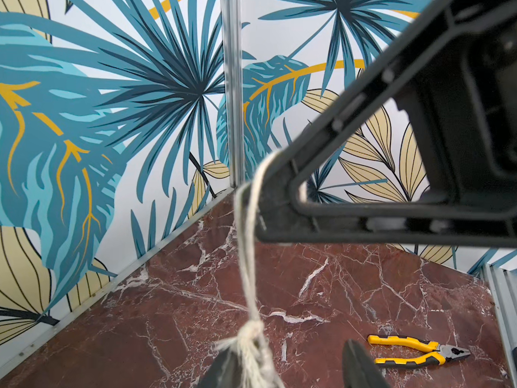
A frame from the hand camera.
the knot at pixel (252, 333) left/right of gripper: left
fingertip advance needed to reach the knot at pixel (252, 333): 0.5cm
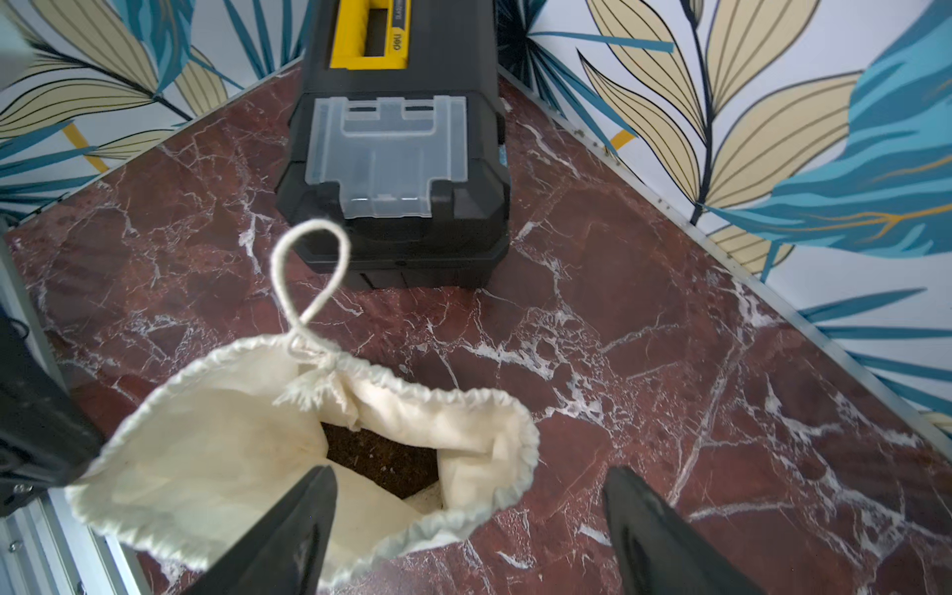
the black toolbox at pixel (397, 155) left/right of gripper: left
fingertip advance needed to reach the black toolbox at pixel (397, 155): 22.5cm
